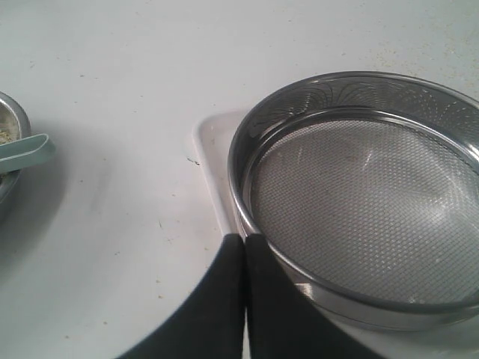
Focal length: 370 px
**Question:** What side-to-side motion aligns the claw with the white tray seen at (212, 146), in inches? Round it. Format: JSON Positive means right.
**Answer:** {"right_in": -1}

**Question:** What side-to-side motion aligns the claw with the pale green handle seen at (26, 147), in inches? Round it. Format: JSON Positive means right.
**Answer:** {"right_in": -6}

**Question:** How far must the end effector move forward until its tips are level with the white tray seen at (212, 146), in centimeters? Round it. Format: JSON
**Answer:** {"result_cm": 22}

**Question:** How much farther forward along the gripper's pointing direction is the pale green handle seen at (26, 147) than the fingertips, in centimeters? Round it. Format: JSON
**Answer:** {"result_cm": 14}

